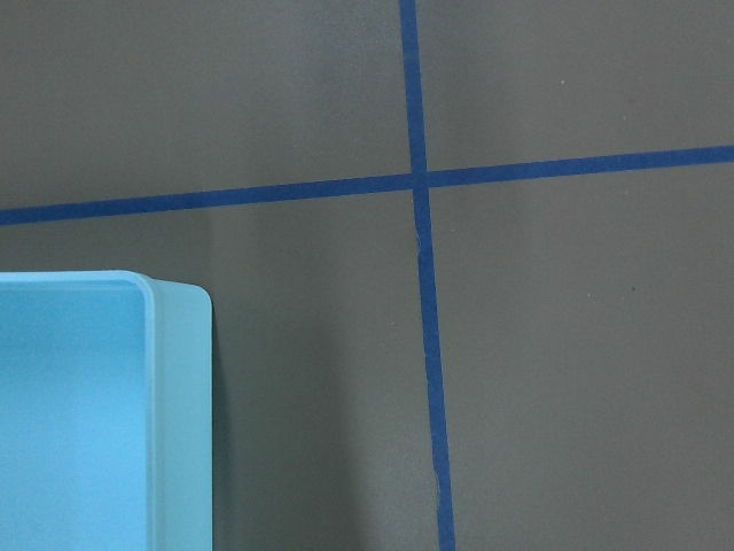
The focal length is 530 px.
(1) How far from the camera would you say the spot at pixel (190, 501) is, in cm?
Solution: around 29.6 cm
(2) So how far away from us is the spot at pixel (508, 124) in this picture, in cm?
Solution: around 33.8 cm
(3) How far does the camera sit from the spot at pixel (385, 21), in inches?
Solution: around 13.5 in
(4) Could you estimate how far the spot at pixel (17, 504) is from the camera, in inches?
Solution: around 13.8 in
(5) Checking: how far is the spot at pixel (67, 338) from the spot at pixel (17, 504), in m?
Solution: around 0.116 m
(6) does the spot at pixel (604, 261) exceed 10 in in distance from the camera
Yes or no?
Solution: yes
